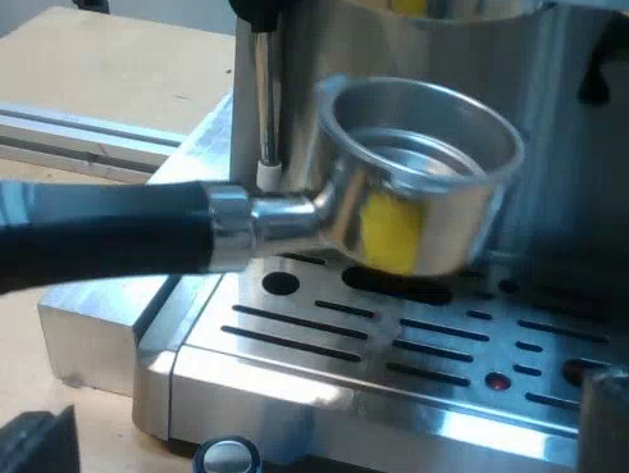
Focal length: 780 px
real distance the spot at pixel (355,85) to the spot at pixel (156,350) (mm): 174
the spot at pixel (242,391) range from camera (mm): 338
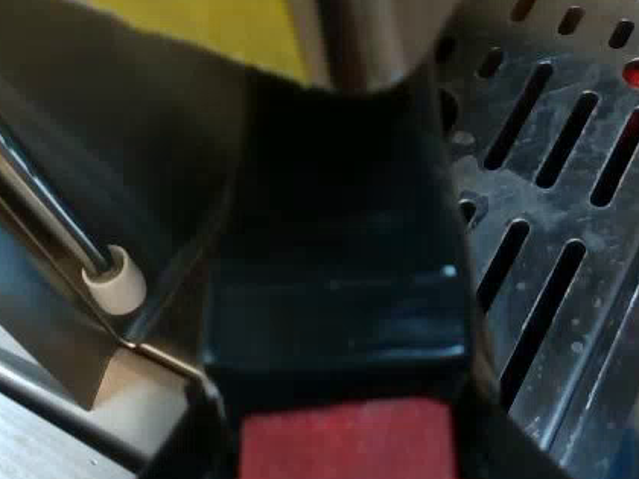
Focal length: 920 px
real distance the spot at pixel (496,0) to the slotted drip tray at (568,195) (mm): 79
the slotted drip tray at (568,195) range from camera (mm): 257
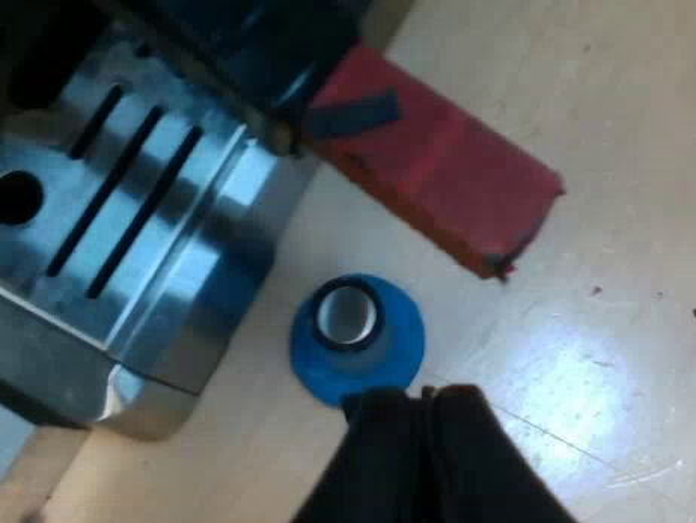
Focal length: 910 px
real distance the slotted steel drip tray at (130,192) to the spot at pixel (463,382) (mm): 140
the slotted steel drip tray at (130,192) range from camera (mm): 311
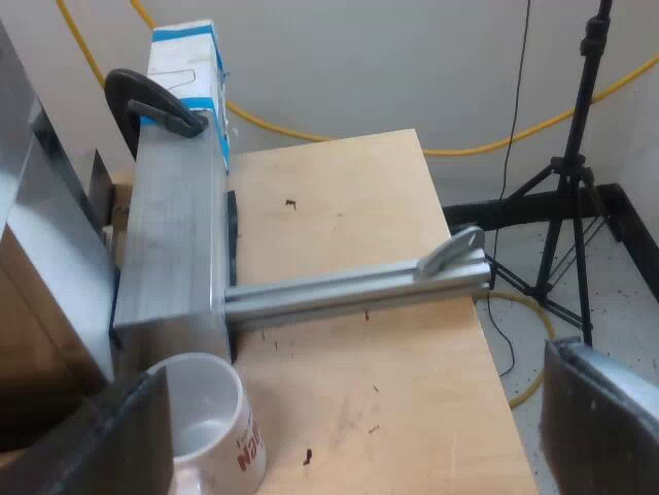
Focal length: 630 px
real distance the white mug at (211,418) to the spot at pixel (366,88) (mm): 884
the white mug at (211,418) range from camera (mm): 475
